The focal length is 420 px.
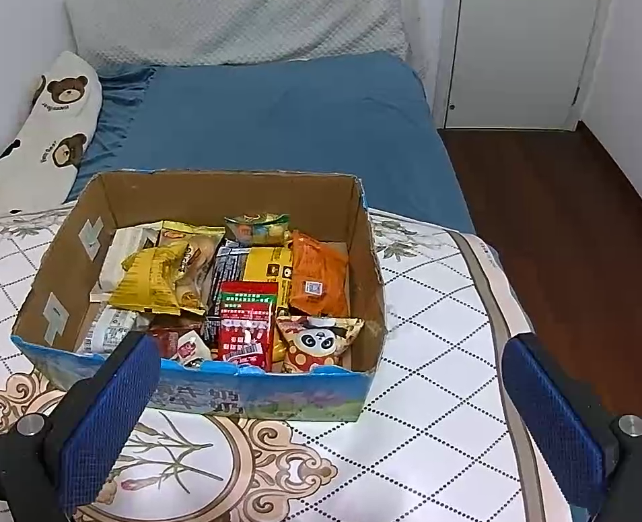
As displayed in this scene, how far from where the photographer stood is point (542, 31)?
1.514 metres

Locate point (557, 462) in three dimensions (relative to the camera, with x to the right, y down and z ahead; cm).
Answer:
(5.2, 4.7, 7.4)

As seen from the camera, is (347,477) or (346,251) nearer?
(347,477)

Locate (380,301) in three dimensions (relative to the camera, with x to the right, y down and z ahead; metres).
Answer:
(0.051, 0.035, 0.352)

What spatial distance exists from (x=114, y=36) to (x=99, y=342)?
159.6cm

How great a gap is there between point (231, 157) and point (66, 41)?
3.504ft

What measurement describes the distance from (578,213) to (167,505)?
1837 mm

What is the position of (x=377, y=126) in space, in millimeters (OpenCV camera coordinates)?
(173, -411, 1228)

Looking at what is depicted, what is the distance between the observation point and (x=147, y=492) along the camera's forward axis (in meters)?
0.319

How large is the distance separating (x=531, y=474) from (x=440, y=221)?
740 millimetres

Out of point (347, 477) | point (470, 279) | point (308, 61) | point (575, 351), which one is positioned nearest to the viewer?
point (347, 477)

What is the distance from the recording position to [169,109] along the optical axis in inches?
52.65

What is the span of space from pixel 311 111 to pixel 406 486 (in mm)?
1192

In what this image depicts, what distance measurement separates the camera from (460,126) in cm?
194.7

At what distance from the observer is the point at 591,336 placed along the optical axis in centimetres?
121.3

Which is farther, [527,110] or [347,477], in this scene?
[527,110]

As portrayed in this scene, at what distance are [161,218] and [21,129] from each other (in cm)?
113.4

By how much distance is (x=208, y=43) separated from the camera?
148.1 cm

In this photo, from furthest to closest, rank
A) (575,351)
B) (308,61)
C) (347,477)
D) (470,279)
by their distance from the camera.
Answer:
(308,61), (575,351), (470,279), (347,477)

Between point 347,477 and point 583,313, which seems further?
point 583,313

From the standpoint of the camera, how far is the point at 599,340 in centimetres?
120.0

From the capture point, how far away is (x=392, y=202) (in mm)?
1022

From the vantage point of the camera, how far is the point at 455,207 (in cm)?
102.1
